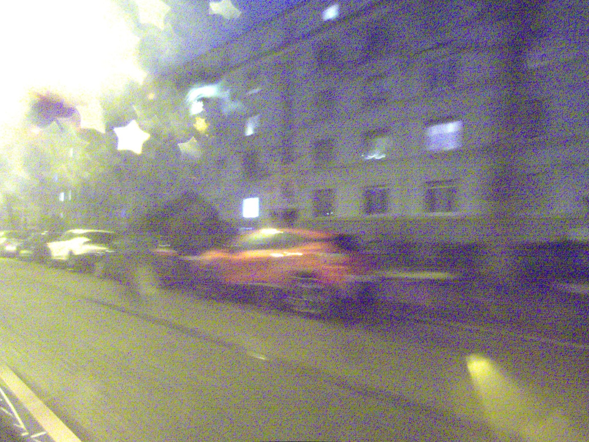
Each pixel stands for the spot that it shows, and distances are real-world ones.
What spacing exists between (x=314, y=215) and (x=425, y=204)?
7020 millimetres

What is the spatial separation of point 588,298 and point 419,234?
10.5 metres

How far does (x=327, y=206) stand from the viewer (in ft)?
73.4

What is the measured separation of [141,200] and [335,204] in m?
24.3

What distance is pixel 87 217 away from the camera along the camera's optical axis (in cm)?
4773

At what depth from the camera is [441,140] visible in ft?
58.7

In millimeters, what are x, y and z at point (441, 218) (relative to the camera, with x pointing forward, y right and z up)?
(17517, 7062, 111)

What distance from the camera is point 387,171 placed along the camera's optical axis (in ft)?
64.3

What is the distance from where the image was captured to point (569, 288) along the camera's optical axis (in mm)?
8393

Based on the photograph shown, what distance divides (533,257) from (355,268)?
5393mm

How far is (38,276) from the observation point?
11871 millimetres

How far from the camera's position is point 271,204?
83.9ft

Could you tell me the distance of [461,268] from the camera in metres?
10.2

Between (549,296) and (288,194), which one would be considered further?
(288,194)

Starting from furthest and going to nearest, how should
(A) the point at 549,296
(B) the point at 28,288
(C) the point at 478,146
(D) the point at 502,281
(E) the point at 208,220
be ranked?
(E) the point at 208,220, (C) the point at 478,146, (B) the point at 28,288, (D) the point at 502,281, (A) the point at 549,296

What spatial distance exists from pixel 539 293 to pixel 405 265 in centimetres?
361

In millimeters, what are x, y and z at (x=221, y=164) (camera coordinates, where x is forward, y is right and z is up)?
(29593, -5893, 4437)

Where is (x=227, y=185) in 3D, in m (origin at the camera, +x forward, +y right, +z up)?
(28.59, -5.17, 2.67)

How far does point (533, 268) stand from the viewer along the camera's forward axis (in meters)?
9.04

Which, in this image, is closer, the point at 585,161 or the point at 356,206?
the point at 585,161

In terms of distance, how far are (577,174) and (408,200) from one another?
7.00 m

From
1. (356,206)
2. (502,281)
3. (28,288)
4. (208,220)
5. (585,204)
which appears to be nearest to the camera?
(502,281)

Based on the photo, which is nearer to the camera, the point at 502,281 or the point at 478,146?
the point at 502,281
